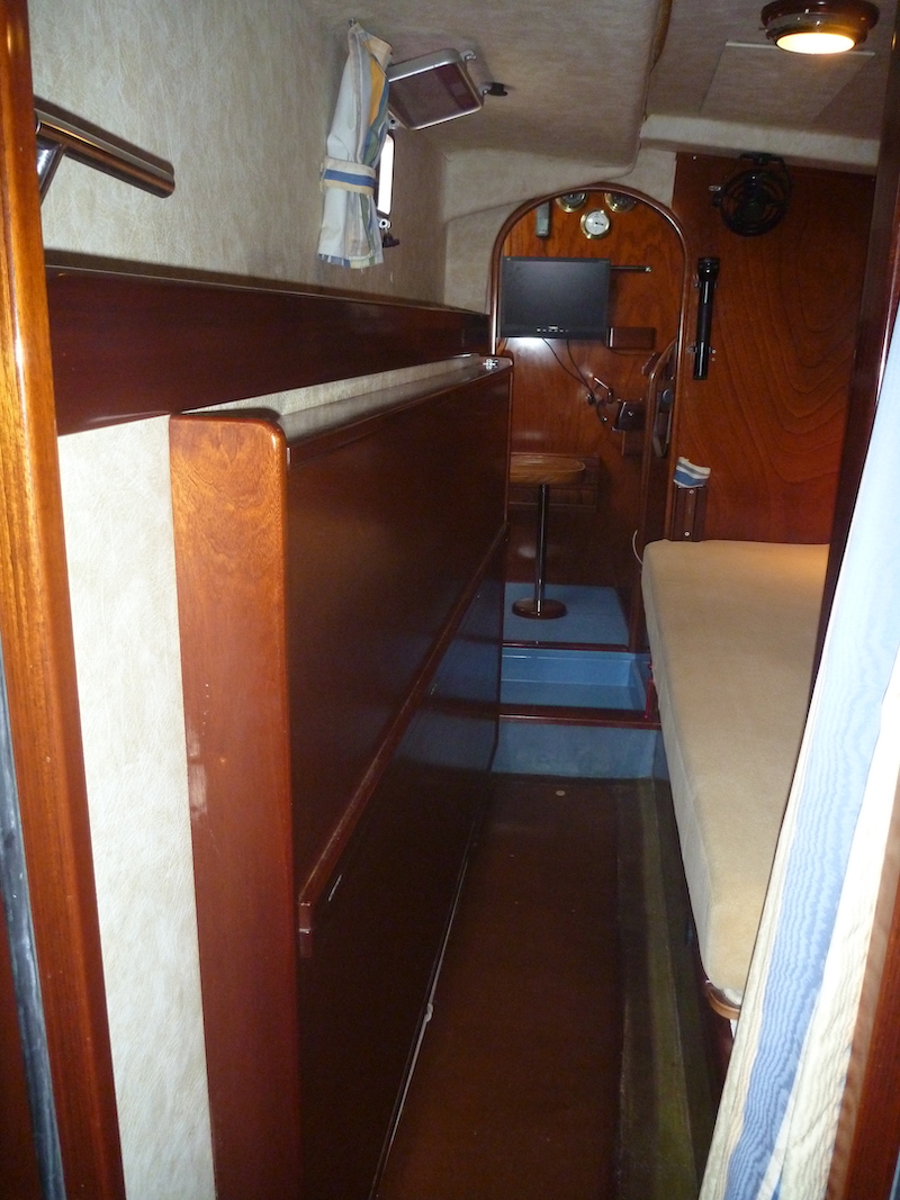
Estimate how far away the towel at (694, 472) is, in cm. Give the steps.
Endpoints: (674, 469), (707, 482)
Actual span: about 9.8 cm
Span in pixels = sqrt((707 - 674)^2 + (482 - 469)^2) = 35 px
Focal length: about 970 px
Distance = focal length * actual span / span in pixels = 970 * 9.8 / 35 = 271.6 cm
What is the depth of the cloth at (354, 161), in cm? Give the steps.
Endpoints: (359, 24), (348, 267)
Actual span: about 39.1 cm
Span in pixels = sqrt((359 - 348)^2 + (267 - 24)^2) = 243 px
Distance = focal length * actual span / span in pixels = 970 * 39.1 / 243 = 156.1 cm
